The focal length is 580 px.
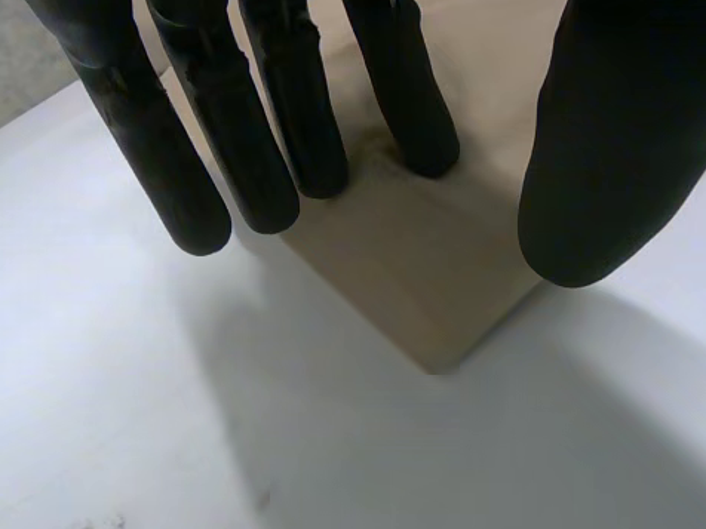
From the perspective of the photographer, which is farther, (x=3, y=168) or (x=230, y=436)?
(x=3, y=168)

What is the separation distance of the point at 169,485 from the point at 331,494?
1.74 inches

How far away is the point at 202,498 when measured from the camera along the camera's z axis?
0.132m

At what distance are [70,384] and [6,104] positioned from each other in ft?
1.676

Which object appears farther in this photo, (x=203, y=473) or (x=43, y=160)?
(x=43, y=160)

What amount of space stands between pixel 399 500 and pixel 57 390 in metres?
0.130

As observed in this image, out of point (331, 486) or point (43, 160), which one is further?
point (43, 160)

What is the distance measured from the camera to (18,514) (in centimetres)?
15.5

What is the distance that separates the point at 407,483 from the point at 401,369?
2.8 cm

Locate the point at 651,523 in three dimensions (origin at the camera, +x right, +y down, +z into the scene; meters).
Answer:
(0.052, 0.045, 0.099)

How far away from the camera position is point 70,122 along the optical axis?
47.0 cm

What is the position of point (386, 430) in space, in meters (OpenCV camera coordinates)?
(0.007, 0.036, 0.126)

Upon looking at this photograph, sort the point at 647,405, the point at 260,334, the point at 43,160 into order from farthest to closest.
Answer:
the point at 43,160
the point at 260,334
the point at 647,405

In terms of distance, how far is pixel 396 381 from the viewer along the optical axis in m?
0.134

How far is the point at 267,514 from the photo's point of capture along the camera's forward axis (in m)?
0.122

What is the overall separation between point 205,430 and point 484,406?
7.1 cm

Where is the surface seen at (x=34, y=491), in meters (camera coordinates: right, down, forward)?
(-0.086, 0.062, 0.159)

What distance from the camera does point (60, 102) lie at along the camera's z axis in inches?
21.64

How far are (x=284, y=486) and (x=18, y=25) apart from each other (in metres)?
0.601

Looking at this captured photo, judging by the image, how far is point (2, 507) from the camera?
16.0cm

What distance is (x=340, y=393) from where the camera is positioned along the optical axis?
138mm

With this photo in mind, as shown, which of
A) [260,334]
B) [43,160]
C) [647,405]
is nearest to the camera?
[647,405]

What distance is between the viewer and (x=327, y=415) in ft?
0.444
